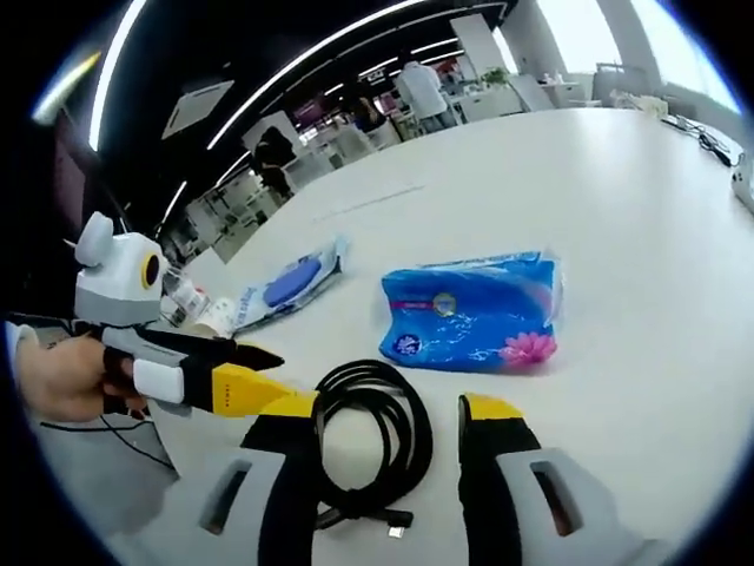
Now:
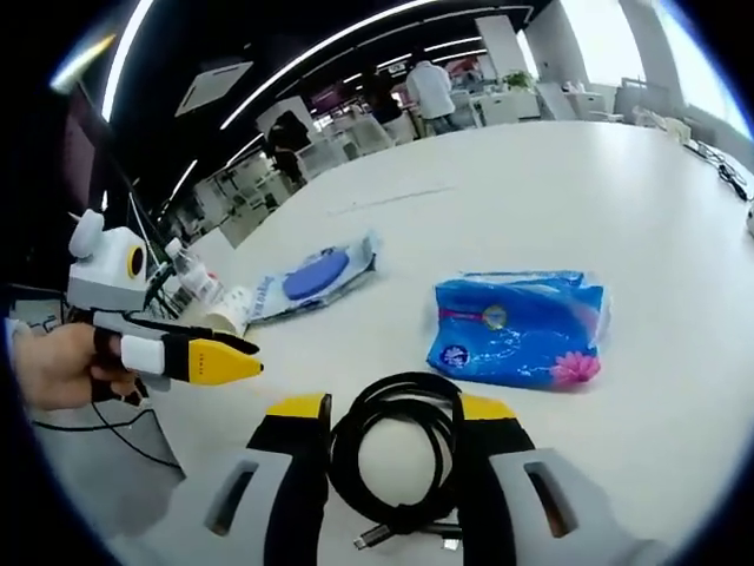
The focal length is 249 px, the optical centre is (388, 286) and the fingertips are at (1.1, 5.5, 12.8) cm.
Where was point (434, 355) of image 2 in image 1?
[386, 345]
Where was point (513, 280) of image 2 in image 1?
[467, 266]
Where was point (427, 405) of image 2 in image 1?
[380, 393]
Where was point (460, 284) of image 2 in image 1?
[406, 274]
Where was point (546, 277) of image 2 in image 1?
[501, 261]
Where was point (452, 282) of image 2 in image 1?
[398, 272]
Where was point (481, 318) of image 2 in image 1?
[432, 307]
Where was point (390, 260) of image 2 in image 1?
[359, 261]
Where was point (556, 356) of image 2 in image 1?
[507, 337]
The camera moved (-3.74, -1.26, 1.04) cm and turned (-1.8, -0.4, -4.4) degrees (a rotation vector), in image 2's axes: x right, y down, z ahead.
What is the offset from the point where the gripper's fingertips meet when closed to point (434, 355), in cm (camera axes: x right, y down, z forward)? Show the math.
Same point in image 1: (386, 345)
Lens distortion: small
Corrected for the turn = (386, 345) rotated by (1.8, 0.4, 4.4) degrees = (384, 337)
Disparity in x = 384 - 434 = -50 px
Pixels from centre = 384 - 388 = -4 px
Depth = (focal length * move right - pixels from centre * move ahead) / disparity = (249 * (-3.74) - (-4) * 1.04) / (-50) = (-931.26 - (-4.16)) / (-50) = -927.1 / (-50) = 18.5 cm
Right of the camera ~ 3.6 cm
Down from the camera ~ 5.3 cm
Offset = (right, down, depth) - fingertips = (3.6, 5.3, 18.5) - (1.1, 5.5, 12.8) = (2.5, -0.2, 5.7) cm
Between the fingers? no
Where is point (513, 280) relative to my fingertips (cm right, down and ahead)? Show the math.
Same point in image 1: (467, 266)
Lens distortion: too large to triangulate
Depth ~ 20.4 cm
Right of the camera ~ 11.2 cm
Down from the camera ~ -0.6 cm
Offset = (right, down, depth) - fingertips = (11.2, -0.6, 20.4) - (1.1, 5.5, 12.8) = (10.1, -6.1, 7.6) cm
Between the fingers? no
